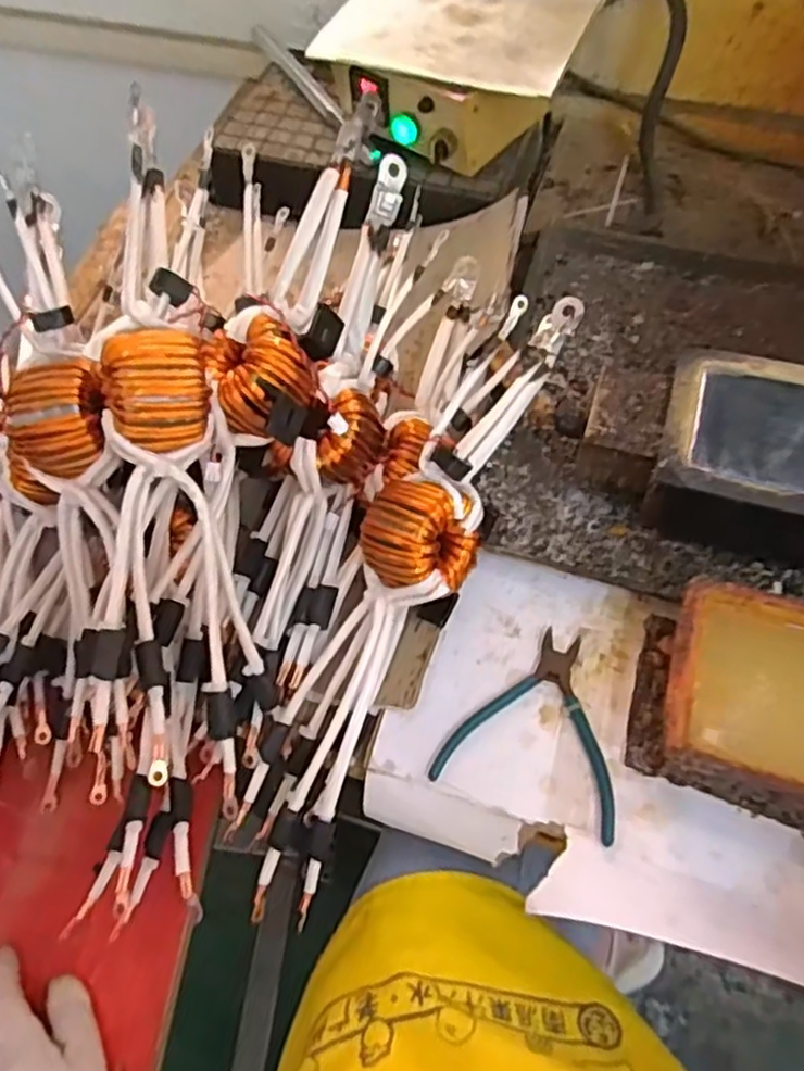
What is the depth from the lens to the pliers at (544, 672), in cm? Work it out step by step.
Edges: (549, 629), (607, 847)
Actual span parallel to the image plane ≈ 16.2 cm
Span in the image = √((607 − 549)² + (847 − 629)²) = 226 px
Focal length ≈ 760 px
Depth = focal length × actual span / span in the image = 760 × 16.2 / 226 = 54.5 cm
